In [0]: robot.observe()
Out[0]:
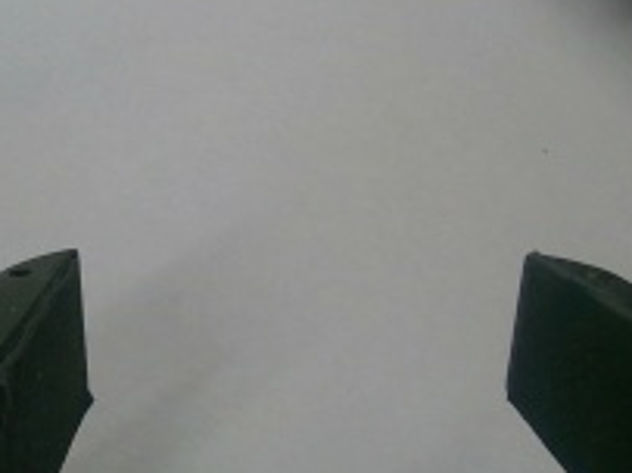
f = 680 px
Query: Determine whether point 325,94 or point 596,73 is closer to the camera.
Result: Should be point 325,94.
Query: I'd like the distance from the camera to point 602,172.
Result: Estimated at 28.0 centimetres.
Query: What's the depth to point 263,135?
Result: It's 21.4 centimetres away.
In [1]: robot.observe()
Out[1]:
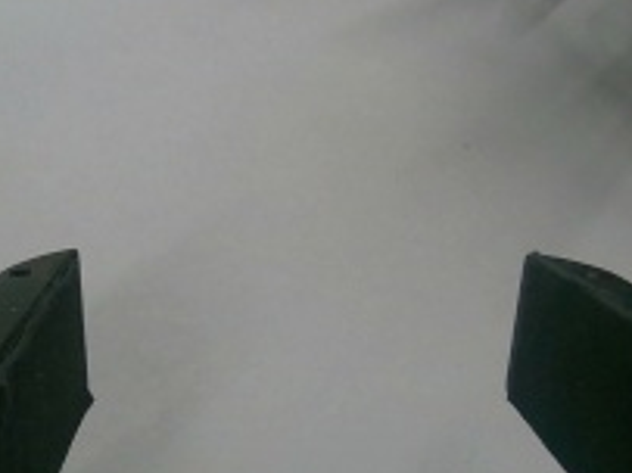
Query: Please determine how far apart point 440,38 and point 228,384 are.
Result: They're about 19.6 centimetres apart.
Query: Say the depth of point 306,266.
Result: Approximately 20.8 centimetres.
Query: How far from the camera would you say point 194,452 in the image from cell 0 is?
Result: 15.2 centimetres or so.
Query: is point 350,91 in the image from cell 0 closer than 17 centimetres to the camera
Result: No.
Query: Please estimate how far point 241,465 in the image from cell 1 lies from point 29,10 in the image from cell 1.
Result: About 15.6 centimetres apart.
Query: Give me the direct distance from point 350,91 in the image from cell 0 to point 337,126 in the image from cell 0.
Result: Around 1.8 centimetres, point to point.
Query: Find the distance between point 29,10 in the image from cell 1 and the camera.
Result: About 21.2 centimetres from the camera.
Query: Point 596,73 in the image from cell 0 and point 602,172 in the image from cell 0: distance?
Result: Looks like 6.1 centimetres.
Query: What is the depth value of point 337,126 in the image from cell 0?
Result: Approximately 23.1 centimetres.
